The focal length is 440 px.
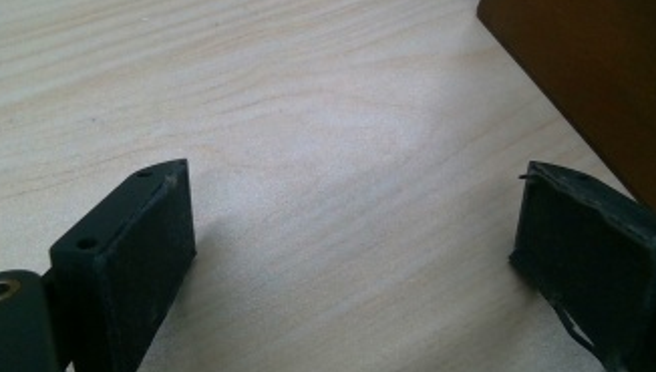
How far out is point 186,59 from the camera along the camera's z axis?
0.419 ft

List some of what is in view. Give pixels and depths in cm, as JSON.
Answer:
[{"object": "box wall", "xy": [628, 55], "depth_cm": 9.6}]

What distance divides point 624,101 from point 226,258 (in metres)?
0.099

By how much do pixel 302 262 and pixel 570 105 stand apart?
0.268 ft

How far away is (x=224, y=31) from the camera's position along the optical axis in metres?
0.133

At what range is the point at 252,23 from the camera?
13.5 cm

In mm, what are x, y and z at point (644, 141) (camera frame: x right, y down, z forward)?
(72, -10, 100)

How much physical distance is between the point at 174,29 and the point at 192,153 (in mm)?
47

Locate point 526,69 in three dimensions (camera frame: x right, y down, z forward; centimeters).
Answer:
(5.7, -3.4, 12.5)

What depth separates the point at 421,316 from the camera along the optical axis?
0.315 feet

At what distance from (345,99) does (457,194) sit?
0.131ft

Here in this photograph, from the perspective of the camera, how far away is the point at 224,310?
0.096 m

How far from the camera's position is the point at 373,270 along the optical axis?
3.95 inches

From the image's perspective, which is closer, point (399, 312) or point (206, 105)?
point (399, 312)

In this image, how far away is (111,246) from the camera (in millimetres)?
63

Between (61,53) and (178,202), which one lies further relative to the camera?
(61,53)

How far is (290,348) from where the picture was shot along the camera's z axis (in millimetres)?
93

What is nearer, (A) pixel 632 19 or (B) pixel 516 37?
(A) pixel 632 19
